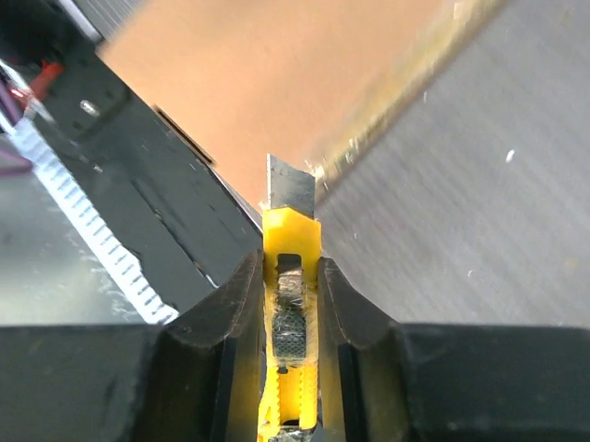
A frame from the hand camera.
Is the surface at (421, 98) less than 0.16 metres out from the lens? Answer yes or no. No.
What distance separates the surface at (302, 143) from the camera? Around 23.9 centimetres.
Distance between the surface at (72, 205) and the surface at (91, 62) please Around 13.0 centimetres.
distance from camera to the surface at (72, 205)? Around 32.8 centimetres.
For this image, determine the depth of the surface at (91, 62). Around 32.6 centimetres.
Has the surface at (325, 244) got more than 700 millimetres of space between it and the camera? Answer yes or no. No.
